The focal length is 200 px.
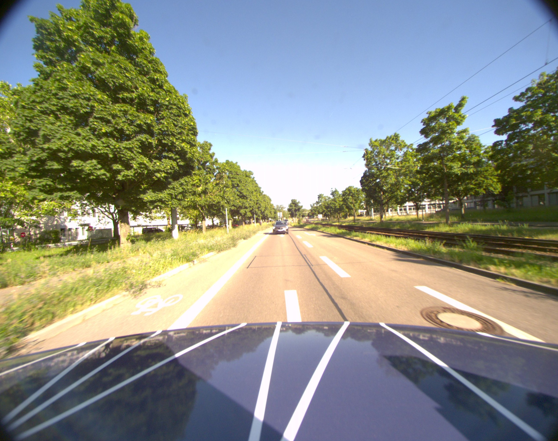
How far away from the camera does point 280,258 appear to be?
28.8 feet

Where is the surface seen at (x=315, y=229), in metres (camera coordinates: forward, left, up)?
(28.15, -5.20, -1.28)

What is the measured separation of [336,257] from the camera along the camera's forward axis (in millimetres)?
8509

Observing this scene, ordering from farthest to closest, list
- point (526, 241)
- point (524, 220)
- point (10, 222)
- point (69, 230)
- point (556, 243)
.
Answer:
1. point (69, 230)
2. point (10, 222)
3. point (524, 220)
4. point (526, 241)
5. point (556, 243)

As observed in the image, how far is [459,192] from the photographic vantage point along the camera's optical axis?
31.6 metres

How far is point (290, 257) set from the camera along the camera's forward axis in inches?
353

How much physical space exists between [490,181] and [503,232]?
26317 mm

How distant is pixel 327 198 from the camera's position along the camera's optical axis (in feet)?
215

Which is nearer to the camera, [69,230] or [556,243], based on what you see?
[556,243]

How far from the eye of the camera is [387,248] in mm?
9422

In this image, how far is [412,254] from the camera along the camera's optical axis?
25.6 feet

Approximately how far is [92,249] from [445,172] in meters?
32.9

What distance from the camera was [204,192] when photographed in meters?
21.2

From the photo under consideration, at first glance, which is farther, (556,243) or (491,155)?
(491,155)

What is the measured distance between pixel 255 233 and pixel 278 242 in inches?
342

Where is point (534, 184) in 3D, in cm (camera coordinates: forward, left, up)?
(2085, -2679, 380)

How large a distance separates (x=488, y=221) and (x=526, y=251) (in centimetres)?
2347

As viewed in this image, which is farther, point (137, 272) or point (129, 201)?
point (129, 201)

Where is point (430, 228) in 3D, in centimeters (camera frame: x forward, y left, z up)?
(1794, -1366, -78)

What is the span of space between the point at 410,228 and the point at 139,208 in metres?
23.7

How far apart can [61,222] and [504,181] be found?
7429 cm

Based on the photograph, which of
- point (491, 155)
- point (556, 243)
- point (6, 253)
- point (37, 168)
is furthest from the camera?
point (491, 155)

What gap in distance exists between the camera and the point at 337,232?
18.5m
